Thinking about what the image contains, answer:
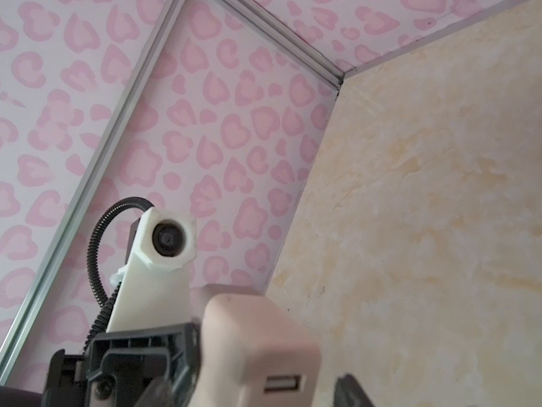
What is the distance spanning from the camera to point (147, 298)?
0.696 ft

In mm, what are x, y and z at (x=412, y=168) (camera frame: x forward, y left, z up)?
(542, -207, 49)

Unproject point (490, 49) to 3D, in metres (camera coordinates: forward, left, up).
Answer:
(0.507, -0.301, 0.199)

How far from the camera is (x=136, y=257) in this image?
0.692 feet

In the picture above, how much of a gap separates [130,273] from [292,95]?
71.0 cm

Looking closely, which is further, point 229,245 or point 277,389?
point 229,245

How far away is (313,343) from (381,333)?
1.340 feet

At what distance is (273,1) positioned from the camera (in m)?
0.745

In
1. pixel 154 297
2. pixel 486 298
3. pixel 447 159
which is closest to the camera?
pixel 154 297

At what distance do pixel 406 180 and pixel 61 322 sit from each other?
2.119ft

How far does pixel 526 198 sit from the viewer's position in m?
0.391

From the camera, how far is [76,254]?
2.141ft

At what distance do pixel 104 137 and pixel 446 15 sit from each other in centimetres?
62.7

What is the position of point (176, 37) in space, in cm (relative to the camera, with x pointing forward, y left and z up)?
(71.8, 19.7, 32.1)

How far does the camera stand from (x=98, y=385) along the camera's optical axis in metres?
0.154

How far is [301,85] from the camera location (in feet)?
2.810

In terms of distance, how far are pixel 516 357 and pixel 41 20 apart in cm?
81.7

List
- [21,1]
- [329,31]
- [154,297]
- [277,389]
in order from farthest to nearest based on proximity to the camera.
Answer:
[329,31]
[21,1]
[154,297]
[277,389]

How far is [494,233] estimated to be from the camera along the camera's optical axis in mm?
405

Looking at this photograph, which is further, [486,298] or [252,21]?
[252,21]

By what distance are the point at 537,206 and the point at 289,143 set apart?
1.769 feet

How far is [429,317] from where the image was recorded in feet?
1.408
